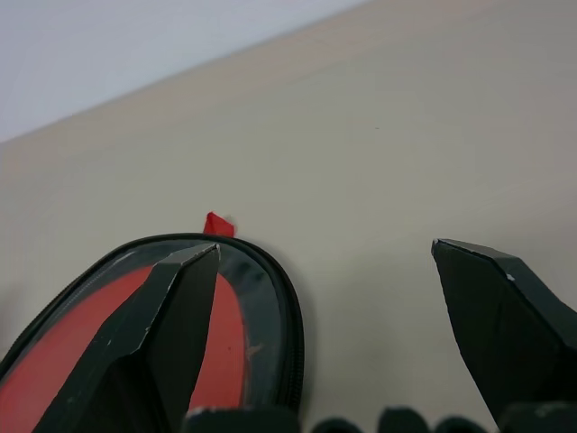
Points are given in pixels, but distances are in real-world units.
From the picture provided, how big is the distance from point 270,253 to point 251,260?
0.018 meters

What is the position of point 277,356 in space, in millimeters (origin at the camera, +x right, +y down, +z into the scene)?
(-3, 58, 147)

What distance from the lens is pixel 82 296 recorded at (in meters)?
0.233

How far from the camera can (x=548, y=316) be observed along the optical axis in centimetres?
6.2

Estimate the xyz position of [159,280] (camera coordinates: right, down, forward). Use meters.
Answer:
(-0.025, 0.013, 0.072)

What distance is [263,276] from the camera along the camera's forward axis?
182 mm

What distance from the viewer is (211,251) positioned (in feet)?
0.321

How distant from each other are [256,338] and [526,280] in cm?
11.5

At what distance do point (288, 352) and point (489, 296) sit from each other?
0.091m

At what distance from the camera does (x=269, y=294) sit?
0.565ft

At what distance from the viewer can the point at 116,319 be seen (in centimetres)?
6.4

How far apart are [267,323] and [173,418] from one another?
0.095m

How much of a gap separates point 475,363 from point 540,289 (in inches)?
0.93

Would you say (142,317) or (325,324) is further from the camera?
(325,324)

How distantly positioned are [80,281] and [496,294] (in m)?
0.249

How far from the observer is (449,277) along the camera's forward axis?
92mm

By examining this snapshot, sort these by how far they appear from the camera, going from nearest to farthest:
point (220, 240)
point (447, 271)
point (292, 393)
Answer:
point (447, 271) < point (292, 393) < point (220, 240)

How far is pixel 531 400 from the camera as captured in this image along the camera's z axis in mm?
64

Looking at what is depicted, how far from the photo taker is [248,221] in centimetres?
22.8

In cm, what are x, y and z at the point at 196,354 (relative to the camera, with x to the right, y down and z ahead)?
(-2.0, 3.2, 8.1)

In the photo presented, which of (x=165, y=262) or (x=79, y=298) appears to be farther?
(x=79, y=298)

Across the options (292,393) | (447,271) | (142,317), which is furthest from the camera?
(292,393)

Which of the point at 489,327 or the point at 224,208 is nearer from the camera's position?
the point at 489,327
